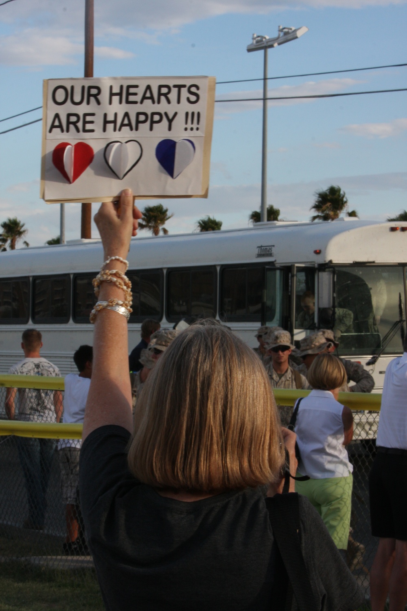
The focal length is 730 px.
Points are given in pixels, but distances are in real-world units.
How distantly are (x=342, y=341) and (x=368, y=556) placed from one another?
671 centimetres

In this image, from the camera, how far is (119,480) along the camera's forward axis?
1.62 m

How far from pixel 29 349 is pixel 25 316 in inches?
351

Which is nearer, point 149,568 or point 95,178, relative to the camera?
point 149,568

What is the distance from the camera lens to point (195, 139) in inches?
109

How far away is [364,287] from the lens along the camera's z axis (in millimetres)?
11352

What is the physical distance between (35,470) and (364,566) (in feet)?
7.49

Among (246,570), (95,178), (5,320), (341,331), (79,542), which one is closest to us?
(246,570)

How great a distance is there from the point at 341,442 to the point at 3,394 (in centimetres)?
262

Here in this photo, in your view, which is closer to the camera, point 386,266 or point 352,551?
point 352,551

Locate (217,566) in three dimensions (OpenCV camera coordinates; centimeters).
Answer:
(3, 53, 148)

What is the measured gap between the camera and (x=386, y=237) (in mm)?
11633

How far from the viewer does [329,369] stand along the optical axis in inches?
185

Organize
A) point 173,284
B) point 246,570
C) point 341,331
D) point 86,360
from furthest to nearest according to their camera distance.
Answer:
point 173,284
point 341,331
point 86,360
point 246,570

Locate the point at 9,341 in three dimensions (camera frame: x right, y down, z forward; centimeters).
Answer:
(-450, 83, 1680)

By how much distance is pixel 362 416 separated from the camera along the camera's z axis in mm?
5242

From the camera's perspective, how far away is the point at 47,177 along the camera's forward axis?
266 cm

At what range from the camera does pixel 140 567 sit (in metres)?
1.52

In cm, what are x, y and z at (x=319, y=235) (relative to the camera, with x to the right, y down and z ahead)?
(184, -110, 1148)

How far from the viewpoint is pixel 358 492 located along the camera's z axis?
4977mm

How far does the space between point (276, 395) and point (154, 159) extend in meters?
2.29

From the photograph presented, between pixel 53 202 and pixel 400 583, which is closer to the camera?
pixel 53 202

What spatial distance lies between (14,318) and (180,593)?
15.9 metres
